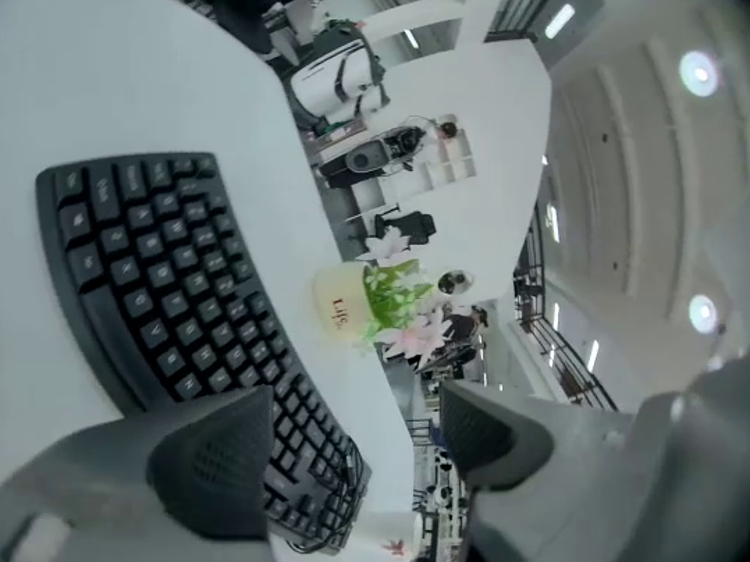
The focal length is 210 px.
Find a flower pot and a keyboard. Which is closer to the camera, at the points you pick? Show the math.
Flower pot: pixel (338, 287), depth ≈ 29.0 cm
Keyboard: pixel (171, 317), depth ≈ 11.0 cm
Compare the depths: 11.0 < 29.0
Answer: keyboard
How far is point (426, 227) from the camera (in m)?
2.62
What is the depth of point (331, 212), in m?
2.22
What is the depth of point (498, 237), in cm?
252.5
